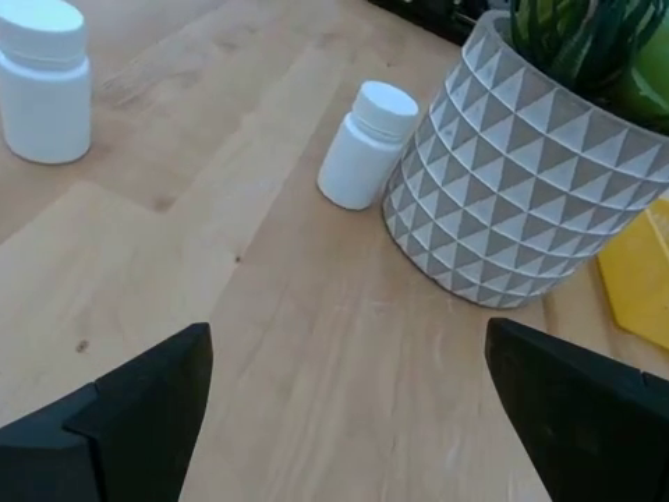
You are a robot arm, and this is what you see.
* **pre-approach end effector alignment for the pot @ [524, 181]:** 9.5 centimeters right and 1.5 centimeters up
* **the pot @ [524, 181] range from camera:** 21.5 centimeters
